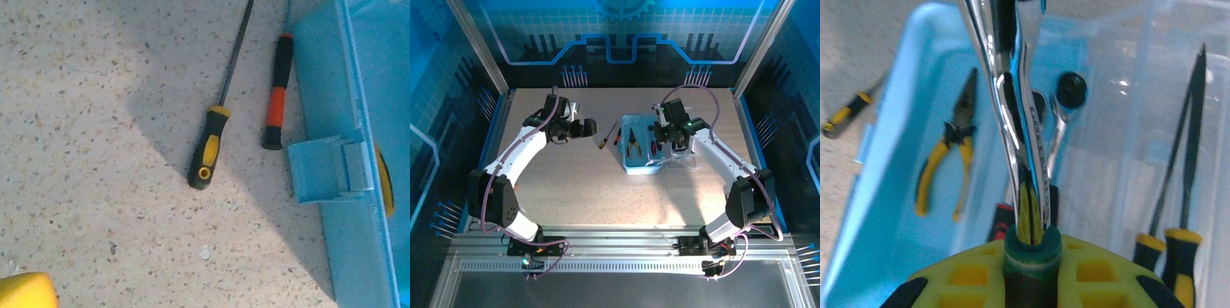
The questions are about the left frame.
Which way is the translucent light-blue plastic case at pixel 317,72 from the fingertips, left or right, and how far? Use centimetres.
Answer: right 6 centimetres
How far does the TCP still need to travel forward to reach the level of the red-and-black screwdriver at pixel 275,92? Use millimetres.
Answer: 219 millimetres
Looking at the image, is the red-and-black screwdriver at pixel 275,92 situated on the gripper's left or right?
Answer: right
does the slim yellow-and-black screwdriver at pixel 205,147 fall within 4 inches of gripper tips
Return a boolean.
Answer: false
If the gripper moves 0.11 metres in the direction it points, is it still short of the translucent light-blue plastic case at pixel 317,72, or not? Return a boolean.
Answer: true
